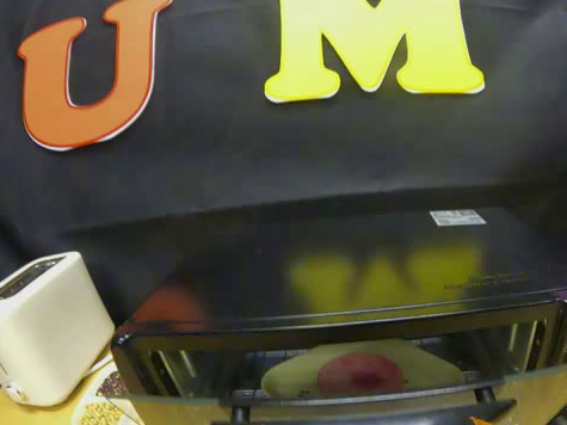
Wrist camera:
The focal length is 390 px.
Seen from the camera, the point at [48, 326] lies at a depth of 41.6 centimeters.
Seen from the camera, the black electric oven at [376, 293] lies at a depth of 20.7 centimeters.
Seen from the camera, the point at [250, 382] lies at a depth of 31.5 centimeters.
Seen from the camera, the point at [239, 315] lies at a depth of 20.7 centimeters.
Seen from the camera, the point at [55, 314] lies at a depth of 44.0 centimeters.
